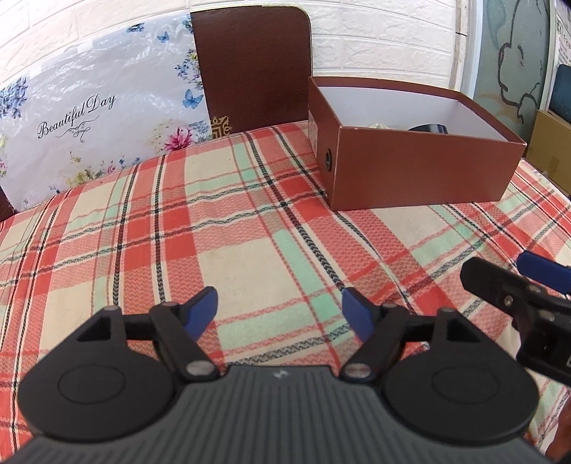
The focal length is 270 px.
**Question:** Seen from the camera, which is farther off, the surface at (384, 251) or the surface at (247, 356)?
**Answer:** The surface at (384, 251).

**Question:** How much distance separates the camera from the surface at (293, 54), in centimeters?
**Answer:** Estimated at 40 centimetres.

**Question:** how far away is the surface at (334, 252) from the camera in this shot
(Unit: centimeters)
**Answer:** 25 centimetres, roughly.

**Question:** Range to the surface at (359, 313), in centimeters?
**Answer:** 11 centimetres, roughly.

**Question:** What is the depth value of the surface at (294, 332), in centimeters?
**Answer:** 19 centimetres, roughly.

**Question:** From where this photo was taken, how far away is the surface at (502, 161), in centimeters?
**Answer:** Maybe 24 centimetres.

